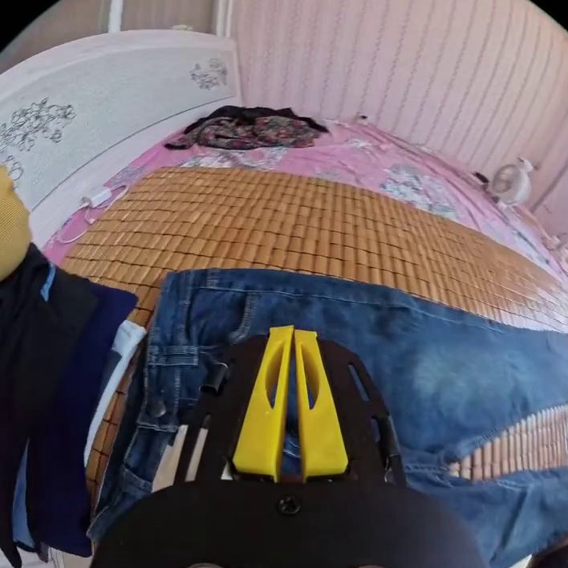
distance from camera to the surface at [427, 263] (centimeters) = 38.0
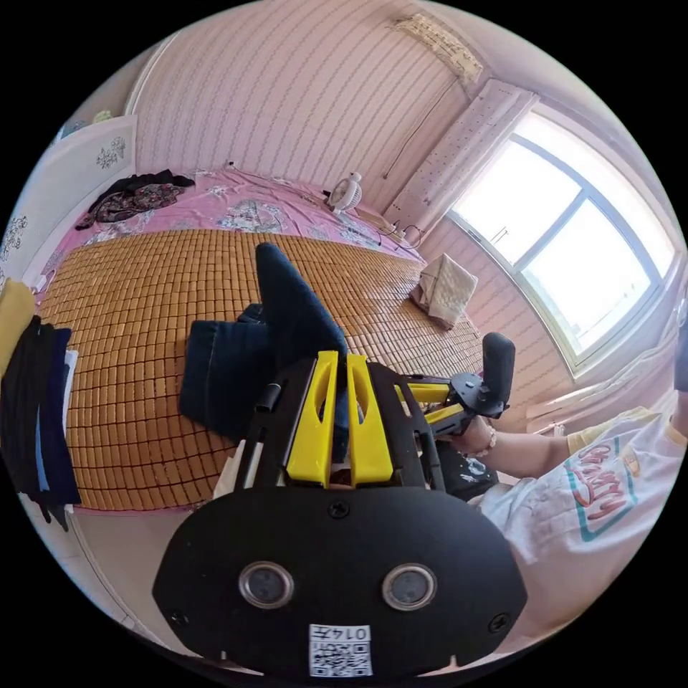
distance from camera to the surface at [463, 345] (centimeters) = 85.6
